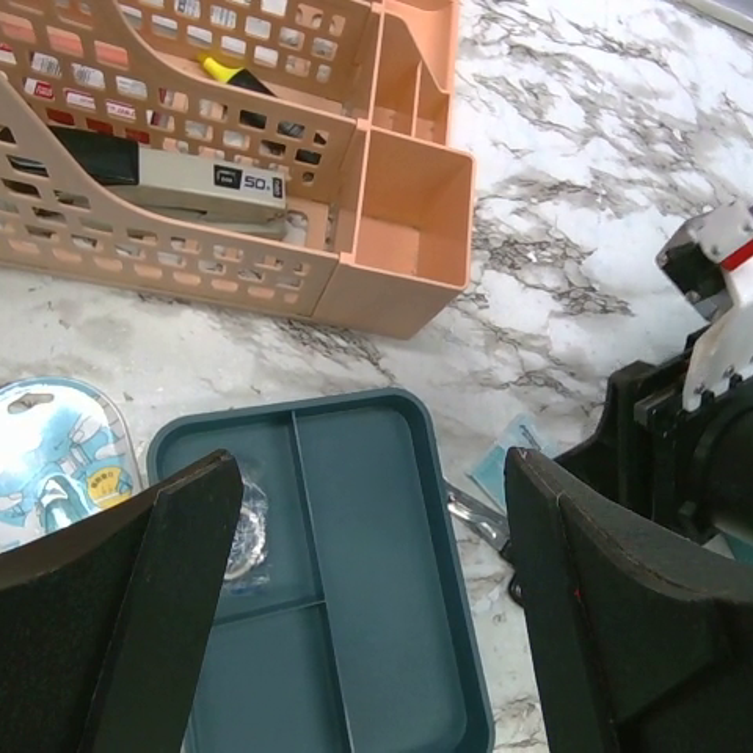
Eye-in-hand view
**How should I move, left or right, to get my gripper in line with the blue blister card at x=43, y=455? Answer in a sentence.**
The blue blister card at x=43, y=455 is positioned to the gripper's left.

**how much further forward from the gripper tips to the blue blister card at x=43, y=455
Measure in cm. Answer in a sentence.**
The forward offset of the blue blister card at x=43, y=455 from the gripper's fingertips along the gripper's axis is 9.7 centimeters.

**Report fingertip-to-flat teal divided tray at x=363, y=581 range. Measure in cm. Answer in a sentence.**
The distance separating the flat teal divided tray at x=363, y=581 from the fingertips is 22.6 centimeters.

